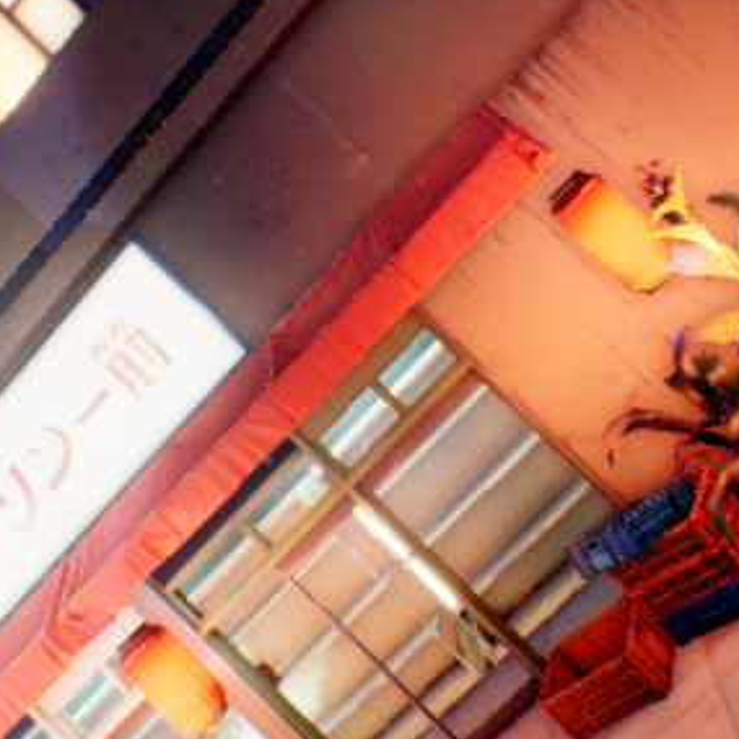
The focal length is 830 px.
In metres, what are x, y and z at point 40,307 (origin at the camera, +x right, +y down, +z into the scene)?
(-2.89, -0.59, 7.39)

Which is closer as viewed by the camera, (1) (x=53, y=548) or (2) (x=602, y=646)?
(2) (x=602, y=646)

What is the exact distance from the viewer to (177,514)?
21.2ft

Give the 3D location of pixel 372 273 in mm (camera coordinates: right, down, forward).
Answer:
(27, -738, 6067)

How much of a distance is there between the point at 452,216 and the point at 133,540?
3.46 metres

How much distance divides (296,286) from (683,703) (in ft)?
13.9

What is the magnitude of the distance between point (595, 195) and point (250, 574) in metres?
4.55

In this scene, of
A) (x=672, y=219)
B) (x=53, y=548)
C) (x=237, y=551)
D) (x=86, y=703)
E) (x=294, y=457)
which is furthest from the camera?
(x=86, y=703)

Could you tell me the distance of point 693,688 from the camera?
18.9 feet

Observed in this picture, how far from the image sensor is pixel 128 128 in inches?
271

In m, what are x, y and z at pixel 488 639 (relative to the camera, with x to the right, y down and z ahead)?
(1.25, 2.71, 8.97)

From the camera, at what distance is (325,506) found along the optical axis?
294 inches

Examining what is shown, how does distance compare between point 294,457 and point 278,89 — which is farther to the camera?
point 294,457

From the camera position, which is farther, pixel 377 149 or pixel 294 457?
pixel 294 457

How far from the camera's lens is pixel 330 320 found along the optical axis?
6.30m

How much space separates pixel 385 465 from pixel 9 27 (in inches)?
221

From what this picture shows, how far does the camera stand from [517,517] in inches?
353

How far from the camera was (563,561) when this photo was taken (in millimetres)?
8915

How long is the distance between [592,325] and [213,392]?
334 centimetres

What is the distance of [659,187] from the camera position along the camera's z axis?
17.0 ft

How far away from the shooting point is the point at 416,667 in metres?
9.57

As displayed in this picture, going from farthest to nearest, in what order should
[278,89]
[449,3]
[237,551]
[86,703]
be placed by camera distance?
[86,703]
[237,551]
[278,89]
[449,3]

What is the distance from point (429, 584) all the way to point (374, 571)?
22.4 inches
